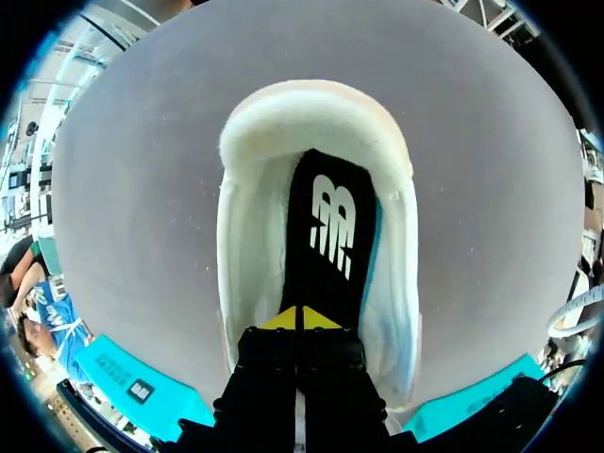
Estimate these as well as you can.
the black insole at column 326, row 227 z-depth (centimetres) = 11.5
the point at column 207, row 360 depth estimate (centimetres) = 21.2
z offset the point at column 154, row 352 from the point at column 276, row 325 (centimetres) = 14.9
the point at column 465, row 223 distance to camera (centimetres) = 14.0
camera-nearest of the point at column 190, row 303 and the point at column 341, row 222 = point at column 341, row 222
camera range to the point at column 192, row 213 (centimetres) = 16.9
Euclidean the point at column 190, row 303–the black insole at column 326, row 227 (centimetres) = 18.1
